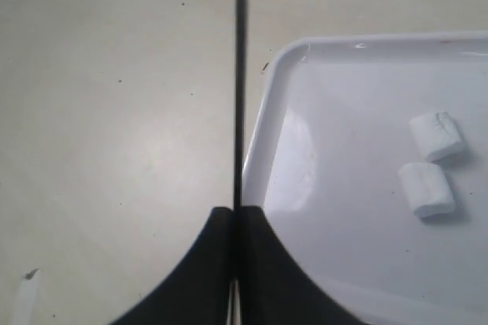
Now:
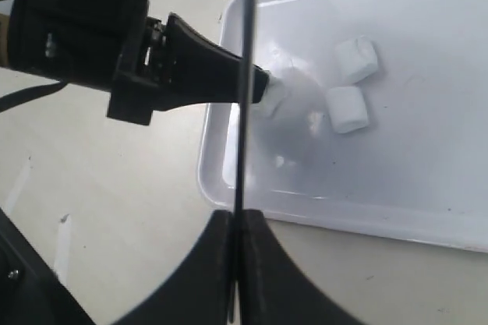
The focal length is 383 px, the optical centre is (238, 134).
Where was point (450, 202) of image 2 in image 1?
out of view
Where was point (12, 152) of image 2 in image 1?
out of view
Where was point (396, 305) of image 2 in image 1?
out of view
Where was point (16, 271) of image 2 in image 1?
out of view
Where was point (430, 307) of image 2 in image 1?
out of view
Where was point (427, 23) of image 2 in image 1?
out of view
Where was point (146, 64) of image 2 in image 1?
moved
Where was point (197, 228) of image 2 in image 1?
hidden
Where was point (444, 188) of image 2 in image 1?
out of view
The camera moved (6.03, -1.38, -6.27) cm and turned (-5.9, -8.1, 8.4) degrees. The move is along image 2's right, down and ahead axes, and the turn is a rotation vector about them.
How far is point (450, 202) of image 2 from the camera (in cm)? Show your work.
Same point in image 1: out of view, so can't triangulate
Depth ~ 22.2 cm
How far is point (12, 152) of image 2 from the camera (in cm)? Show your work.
Same point in image 1: out of view, so can't triangulate
Depth ~ 48.9 cm
